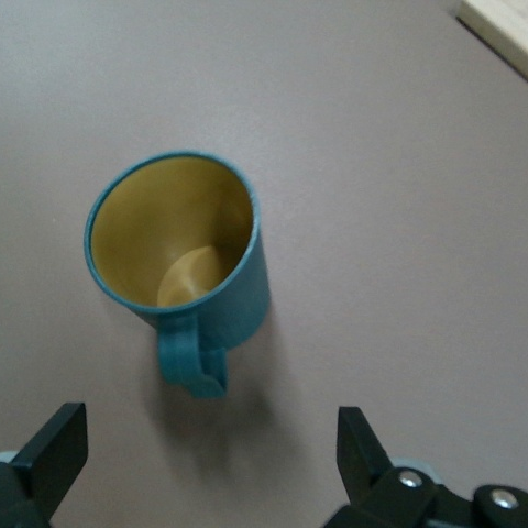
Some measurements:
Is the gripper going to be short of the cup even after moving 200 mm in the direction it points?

No.

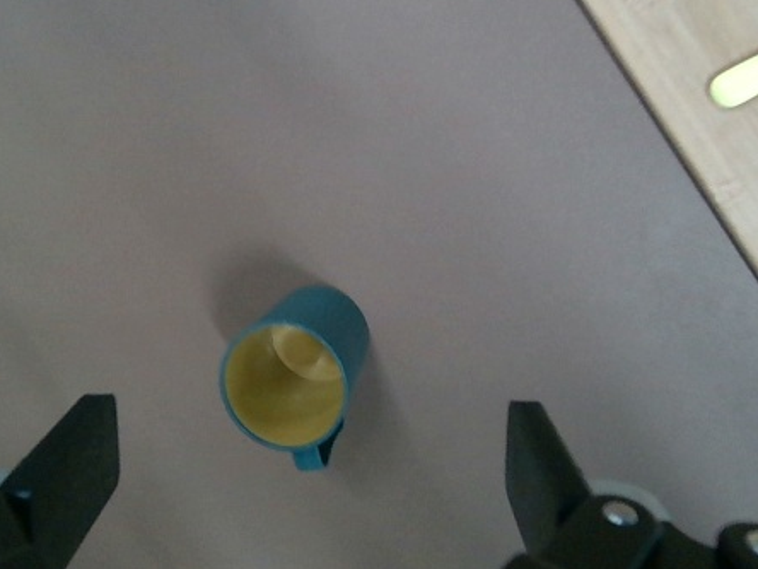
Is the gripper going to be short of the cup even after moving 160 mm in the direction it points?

Yes.

